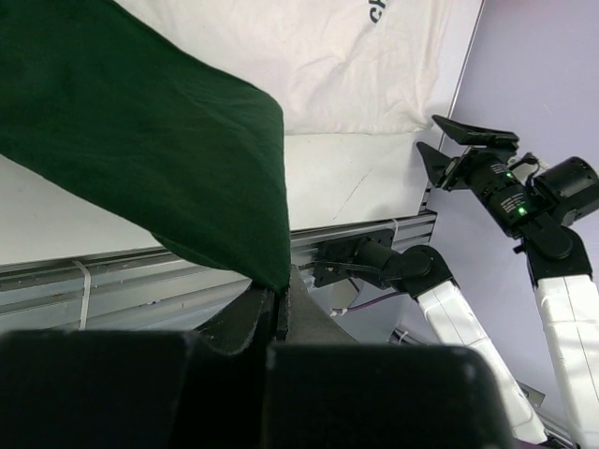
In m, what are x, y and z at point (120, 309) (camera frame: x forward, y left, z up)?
(0.328, 0.160, -0.074)

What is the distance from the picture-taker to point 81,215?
0.278 metres

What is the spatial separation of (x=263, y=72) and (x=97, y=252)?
0.219 metres

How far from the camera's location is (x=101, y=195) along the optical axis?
0.608 ft

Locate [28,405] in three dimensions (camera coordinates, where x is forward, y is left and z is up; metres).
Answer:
(0.030, 0.022, -0.015)

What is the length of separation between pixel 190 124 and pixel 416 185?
53.2 cm

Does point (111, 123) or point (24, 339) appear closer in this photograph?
point (24, 339)

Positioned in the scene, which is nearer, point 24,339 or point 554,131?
point 24,339

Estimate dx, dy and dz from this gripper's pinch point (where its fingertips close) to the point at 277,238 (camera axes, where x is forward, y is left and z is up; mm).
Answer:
(11, 3, 12)

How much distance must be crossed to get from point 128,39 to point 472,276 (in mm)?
736

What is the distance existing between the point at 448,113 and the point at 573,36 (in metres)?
0.216

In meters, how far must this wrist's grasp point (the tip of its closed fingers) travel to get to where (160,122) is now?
0.132

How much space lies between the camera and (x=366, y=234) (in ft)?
1.923

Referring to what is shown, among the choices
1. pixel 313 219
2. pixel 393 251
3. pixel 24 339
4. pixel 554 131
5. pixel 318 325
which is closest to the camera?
pixel 24 339

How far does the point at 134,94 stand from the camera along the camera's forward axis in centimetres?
22.6

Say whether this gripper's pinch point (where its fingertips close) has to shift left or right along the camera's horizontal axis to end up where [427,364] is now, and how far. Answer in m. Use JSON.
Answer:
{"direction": "right", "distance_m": 0.017}

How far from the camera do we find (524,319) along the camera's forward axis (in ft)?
2.284

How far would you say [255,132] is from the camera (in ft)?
0.802

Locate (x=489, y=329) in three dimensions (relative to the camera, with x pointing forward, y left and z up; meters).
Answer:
(0.742, -0.392, -0.210)

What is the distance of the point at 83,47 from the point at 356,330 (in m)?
0.622

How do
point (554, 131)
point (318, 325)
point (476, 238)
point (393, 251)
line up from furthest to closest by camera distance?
point (476, 238) > point (554, 131) > point (393, 251) > point (318, 325)

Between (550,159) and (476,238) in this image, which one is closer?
(550,159)

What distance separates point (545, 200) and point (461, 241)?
0.305 meters

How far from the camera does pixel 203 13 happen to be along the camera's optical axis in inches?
11.38

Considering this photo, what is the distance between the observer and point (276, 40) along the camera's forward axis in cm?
34.7

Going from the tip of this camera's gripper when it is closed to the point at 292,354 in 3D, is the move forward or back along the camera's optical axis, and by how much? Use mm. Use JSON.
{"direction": "back", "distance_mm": 116}

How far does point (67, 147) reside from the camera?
19.6 cm
